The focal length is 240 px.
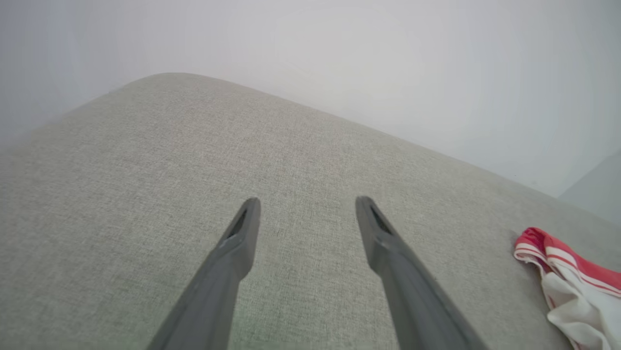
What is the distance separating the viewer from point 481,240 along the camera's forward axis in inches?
9.43

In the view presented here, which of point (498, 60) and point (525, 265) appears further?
point (498, 60)

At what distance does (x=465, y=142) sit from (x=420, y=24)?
310 mm

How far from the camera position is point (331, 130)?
349 mm

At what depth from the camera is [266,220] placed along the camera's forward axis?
192 millimetres

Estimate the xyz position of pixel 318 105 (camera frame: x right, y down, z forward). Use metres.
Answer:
(0.021, -0.144, 0.574)

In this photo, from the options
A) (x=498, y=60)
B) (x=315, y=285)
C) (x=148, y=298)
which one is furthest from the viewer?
(x=498, y=60)

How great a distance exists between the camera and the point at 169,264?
149mm

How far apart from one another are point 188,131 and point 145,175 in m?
0.078

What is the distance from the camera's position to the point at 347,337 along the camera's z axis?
0.145 meters

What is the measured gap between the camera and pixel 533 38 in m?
0.449

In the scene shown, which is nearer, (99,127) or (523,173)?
(99,127)

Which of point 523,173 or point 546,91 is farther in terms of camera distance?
point 523,173

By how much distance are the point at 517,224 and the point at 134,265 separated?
38.9 centimetres

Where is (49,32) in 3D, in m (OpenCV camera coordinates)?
(-0.604, -0.308, 0.521)

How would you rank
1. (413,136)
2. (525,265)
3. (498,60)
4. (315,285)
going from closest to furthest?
(315,285)
(525,265)
(498,60)
(413,136)

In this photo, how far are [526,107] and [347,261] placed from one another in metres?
0.619

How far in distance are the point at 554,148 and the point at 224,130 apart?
0.781m

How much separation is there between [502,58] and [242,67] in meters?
0.550

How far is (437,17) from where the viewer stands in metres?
0.448

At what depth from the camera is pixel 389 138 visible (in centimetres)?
39.3

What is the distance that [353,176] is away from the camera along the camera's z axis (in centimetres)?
26.5

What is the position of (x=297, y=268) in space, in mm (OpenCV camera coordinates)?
(-8, 72, 169)
